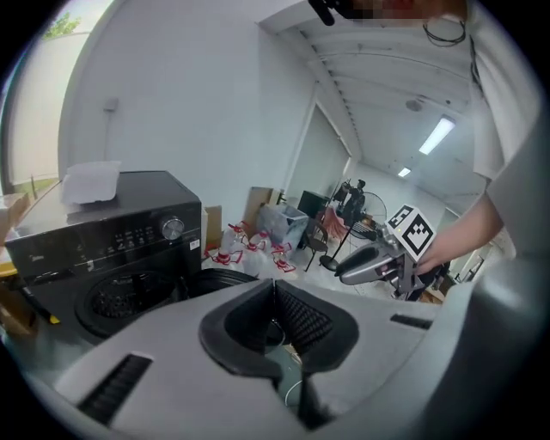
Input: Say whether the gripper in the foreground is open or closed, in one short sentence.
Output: The gripper is closed or nearly so, with its black finger tips meeting.
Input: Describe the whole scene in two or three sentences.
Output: A gripper with black fingers fills the foreground of a white-walled room, with a dark front-loading washing machine on the left. Clear containers with red tops, boxes and a standing fan are further back. On the right, a person's arm reaches toward a second gripper-like device that carries a cube with black-and-white markers.
Input: What's the distance to the door located at (216, 279) from the camera position, in metres?
Output: approximately 0.34 m
Input: Tell me which of the spot at (335, 262) and the spot at (326, 220) sits nearer to the lens.
Output: the spot at (335, 262)
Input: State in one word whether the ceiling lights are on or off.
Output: On
Input: quick check: the spot at (376, 183) or the spot at (233, 283) closer to cam?
Output: the spot at (233, 283)
